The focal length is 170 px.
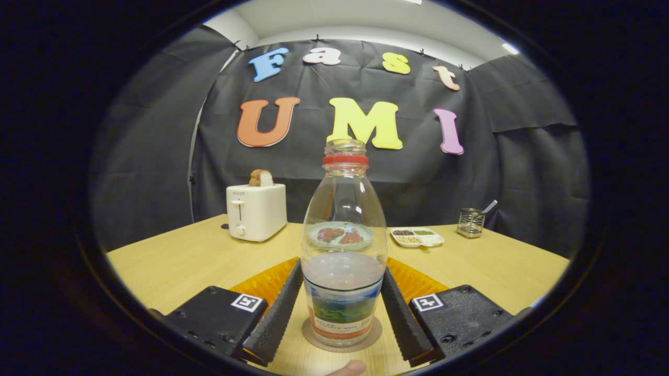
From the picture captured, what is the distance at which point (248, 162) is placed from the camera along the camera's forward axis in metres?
0.67

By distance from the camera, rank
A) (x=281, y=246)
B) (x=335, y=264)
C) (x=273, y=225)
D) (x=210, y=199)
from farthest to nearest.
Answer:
(x=210, y=199) > (x=273, y=225) > (x=281, y=246) > (x=335, y=264)

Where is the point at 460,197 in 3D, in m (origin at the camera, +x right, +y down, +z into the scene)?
(0.631, 0.015, 0.731)

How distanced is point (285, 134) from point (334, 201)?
693 millimetres

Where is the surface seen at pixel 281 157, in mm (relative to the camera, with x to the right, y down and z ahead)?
(-242, -178, 674)

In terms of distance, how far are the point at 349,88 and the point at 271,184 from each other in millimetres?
660

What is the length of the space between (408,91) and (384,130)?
0.36m

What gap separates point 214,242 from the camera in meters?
0.31

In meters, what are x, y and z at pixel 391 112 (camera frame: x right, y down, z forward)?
(0.250, -0.456, 0.710)

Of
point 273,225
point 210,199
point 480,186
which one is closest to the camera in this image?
point 273,225

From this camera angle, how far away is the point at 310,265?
95 millimetres

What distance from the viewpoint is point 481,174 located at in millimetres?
733

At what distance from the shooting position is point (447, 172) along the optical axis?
72.3 centimetres

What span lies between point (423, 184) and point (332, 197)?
0.72 m

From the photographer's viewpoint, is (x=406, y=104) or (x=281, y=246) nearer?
(x=281, y=246)

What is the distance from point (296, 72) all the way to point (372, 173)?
761mm

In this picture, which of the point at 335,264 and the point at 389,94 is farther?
the point at 389,94

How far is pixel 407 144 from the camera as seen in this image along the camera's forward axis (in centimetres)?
70.9

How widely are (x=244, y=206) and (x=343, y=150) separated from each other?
0.35 meters

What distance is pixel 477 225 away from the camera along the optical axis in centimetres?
45.0

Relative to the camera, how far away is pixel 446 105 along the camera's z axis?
0.72m

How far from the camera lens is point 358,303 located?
0.09 meters

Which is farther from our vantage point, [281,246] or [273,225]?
[273,225]
